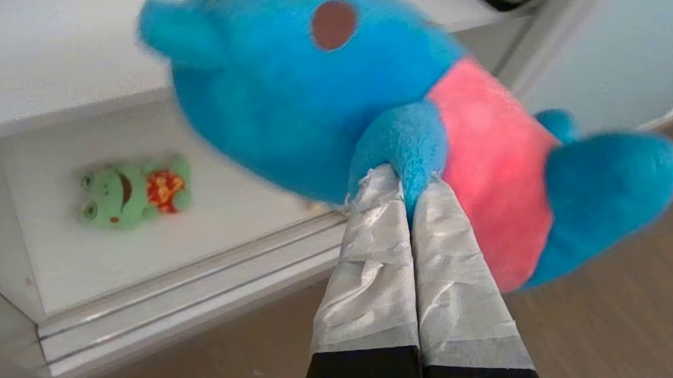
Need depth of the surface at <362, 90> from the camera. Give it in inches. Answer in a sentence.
Relative to the camera, the surface at <362, 90> sits at a depth of 6.1 inches.

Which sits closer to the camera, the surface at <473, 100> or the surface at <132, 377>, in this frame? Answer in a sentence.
Comparing how far the surface at <473, 100> and the surface at <132, 377> are from the camera, the nearer is the surface at <473, 100>.

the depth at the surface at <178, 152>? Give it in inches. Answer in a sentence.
As far as I can tell, the surface at <178, 152> is 39.4 inches from the camera.

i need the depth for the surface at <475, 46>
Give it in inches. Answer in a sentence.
Looking through the camera, the surface at <475, 46> is about 32.5 inches away.

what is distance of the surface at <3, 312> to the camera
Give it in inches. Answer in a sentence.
From the viewpoint of this photo, the surface at <3, 312> is 26.7 inches away.

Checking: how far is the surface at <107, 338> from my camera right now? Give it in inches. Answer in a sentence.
Relative to the camera, the surface at <107, 338> sits at a depth of 31.9 inches.

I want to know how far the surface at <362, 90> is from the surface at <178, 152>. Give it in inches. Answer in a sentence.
The estimated distance from the surface at <178, 152> to the surface at <362, 90> is 35.6 inches.

